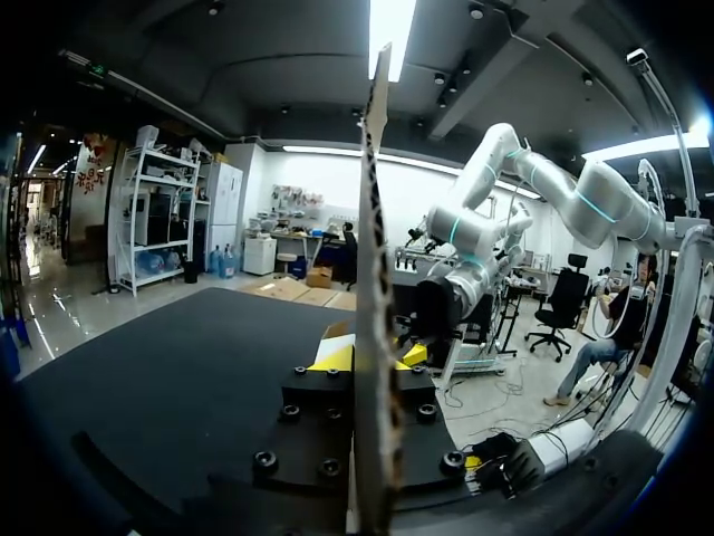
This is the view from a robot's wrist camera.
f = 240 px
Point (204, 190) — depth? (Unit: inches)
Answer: approx. 127.8 inches
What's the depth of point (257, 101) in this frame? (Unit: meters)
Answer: approx. 3.558 meters
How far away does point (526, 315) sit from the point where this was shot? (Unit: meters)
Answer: approx. 3.334 meters
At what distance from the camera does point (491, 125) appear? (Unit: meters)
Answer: approx. 3.391 meters
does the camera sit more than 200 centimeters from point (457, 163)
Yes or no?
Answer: yes
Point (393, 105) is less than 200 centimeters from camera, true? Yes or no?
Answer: no
